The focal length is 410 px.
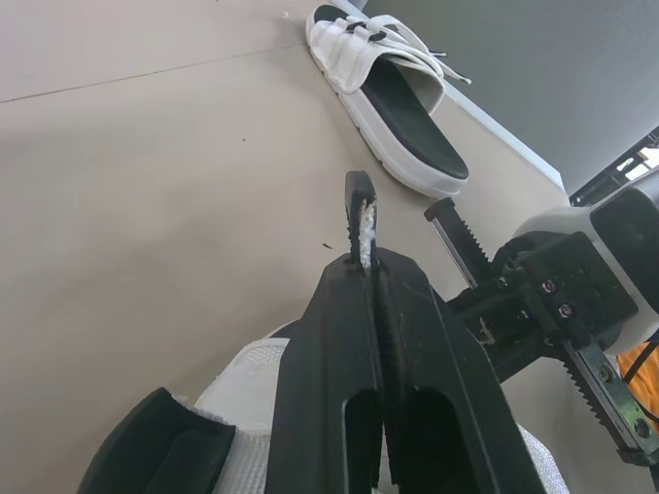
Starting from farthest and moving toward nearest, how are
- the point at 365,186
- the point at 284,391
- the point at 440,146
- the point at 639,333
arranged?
the point at 440,146
the point at 639,333
the point at 365,186
the point at 284,391

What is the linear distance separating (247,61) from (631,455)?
354 millimetres

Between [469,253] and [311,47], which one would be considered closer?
[469,253]

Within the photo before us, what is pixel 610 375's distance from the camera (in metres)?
0.14

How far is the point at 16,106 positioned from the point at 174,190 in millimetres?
82

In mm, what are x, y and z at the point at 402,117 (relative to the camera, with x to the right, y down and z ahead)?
(60, -108, 344)

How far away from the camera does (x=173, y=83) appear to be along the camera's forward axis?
0.870 ft

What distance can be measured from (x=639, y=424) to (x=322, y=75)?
361mm

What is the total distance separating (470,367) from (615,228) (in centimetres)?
11.1

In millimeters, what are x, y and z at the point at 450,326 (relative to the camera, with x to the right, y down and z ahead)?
(20, 13, 66)

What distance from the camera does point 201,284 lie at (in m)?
0.18

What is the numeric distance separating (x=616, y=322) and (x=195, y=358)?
150 mm

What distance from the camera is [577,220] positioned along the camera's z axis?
0.15 meters

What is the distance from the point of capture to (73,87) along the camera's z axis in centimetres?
21.9

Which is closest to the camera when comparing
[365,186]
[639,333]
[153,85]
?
[365,186]

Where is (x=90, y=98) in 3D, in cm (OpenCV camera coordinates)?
(-13.1, -8.0, 21.9)

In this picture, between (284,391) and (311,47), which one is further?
(311,47)

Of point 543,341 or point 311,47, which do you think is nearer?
point 543,341

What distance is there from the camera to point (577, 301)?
0.456 feet

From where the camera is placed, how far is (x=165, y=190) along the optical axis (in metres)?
0.20

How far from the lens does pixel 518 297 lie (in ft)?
0.48

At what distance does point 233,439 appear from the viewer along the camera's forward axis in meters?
0.09

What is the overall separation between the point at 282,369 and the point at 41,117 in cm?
20.3
